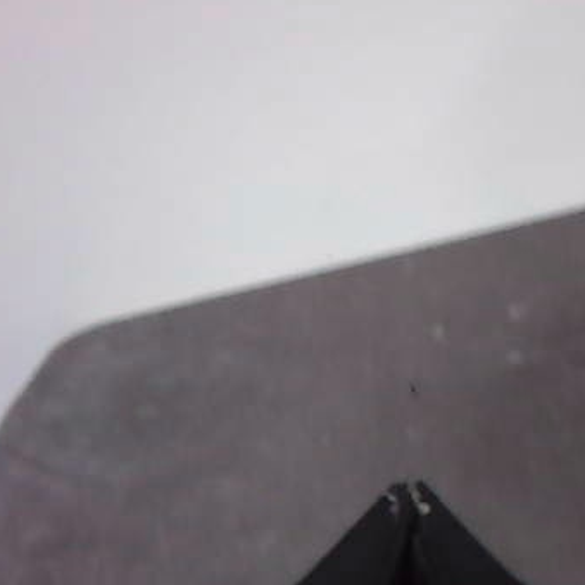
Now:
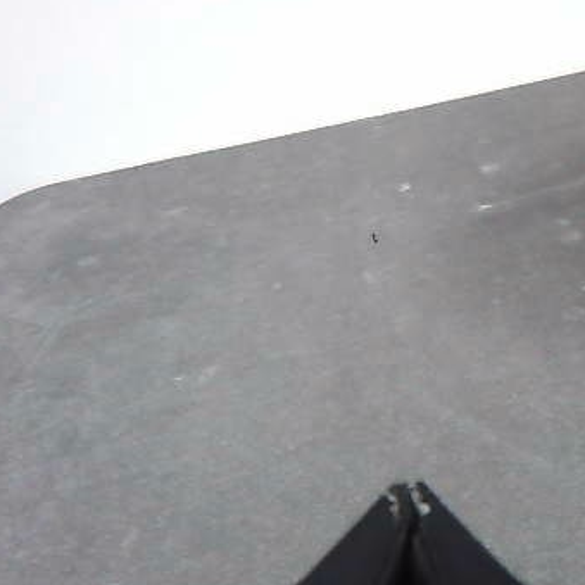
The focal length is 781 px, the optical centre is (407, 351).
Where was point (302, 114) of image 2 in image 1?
[338, 252]
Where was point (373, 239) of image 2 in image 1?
[413, 390]
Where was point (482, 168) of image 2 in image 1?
[510, 313]
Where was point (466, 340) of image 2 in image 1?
[507, 508]
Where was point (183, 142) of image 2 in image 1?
[228, 280]
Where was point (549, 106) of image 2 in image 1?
[569, 244]
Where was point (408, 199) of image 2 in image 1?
[442, 346]
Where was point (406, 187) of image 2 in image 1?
[440, 332]
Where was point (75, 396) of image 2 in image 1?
[146, 562]
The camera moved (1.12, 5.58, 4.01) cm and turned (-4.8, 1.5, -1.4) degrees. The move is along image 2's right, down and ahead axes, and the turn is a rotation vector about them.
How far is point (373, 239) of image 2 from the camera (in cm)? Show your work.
Same point in image 1: (413, 390)
Lens distortion: small
With the camera's turn undone = (413, 390) rotated by (4.8, -1.5, 1.4) degrees = (392, 324)
Parallax in y = 324 − 239 = 85 px
Pixels from centre = 324 − 351 = -27 px
Depth = (focal length × move down − pixels from centre × move ahead) ÷ parallax = (781 × 5.58 − (-27) × 4.01) ÷ 85 = (4357.98 − (-108.27)) ÷ 85 = 4466.25 ÷ 85 = 52.5 cm
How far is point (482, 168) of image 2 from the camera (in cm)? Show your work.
Same point in image 1: (510, 313)
Lens distortion: small
With the camera's turn undone = (510, 313) rotated by (4.8, -1.5, 1.4) degrees = (492, 250)
Parallax in y = 250 − 168 = 82 px
Pixels from centre = 250 − 351 = -101 px
Depth = (focal length × move down − pixels from centre × move ahead) ÷ parallax = (781 × 5.58 − (-101) × 4.01) ÷ 82 = (4357.98 − (-405.01)) ÷ 82 = 4762.99 ÷ 82 = 58.1 cm
